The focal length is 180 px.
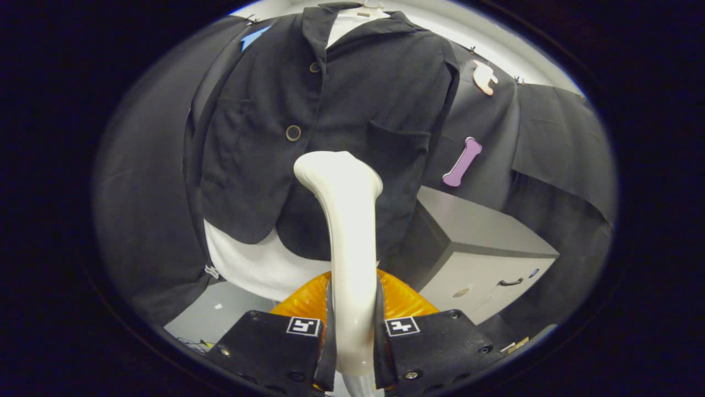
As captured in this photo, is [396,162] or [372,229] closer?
[372,229]

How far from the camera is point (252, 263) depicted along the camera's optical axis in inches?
10.13

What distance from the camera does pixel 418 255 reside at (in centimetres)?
24.8

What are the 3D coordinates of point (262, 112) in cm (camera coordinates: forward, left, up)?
(18.1, 12.3, 13.9)

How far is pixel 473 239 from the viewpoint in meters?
0.207

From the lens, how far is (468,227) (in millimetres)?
247

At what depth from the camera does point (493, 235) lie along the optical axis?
0.810 ft

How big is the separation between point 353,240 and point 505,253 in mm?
262

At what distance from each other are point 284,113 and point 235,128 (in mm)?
76

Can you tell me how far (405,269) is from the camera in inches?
10.67

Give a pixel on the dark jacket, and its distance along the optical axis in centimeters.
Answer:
(308, 127), 19.2 centimeters

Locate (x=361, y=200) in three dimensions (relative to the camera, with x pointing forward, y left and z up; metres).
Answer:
(0.129, -0.003, 0.004)

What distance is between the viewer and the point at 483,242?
20.8 centimetres

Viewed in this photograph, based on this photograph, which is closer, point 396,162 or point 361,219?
point 361,219

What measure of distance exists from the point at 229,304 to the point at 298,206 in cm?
118.2

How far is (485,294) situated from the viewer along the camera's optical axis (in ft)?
0.843

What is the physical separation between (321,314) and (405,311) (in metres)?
0.046

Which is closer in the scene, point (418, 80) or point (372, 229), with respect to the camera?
point (372, 229)
